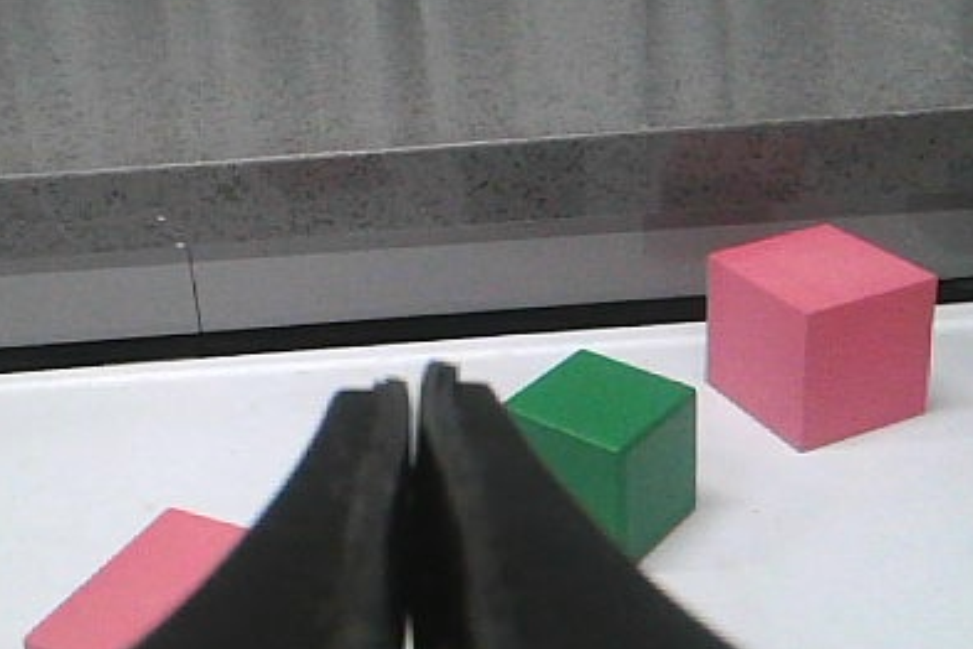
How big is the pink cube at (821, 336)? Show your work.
Actual size ≈ 8.9 cm
Edge pixels: (821, 226), (821, 444)
Size in pixels = 444 − 226 = 218 px
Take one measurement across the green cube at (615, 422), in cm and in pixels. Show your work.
Actual size ≈ 6.5 cm
Edge pixels: (563, 363), (690, 508)
Size in pixels = √((690 − 563)² + (508 − 363)²) = 193 px
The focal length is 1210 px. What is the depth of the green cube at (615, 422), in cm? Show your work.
Depth = focal length × actual size ÷ size in pixels = 1210 × 6.5 ÷ 193 = 40.8 cm
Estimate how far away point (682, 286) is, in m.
0.554
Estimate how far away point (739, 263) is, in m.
0.479
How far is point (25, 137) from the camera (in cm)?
59.3
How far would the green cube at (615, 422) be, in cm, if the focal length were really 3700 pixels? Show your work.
Depth = focal length × actual size ÷ size in pixels = 3700 × 6.5 ÷ 193 = 124.6 cm
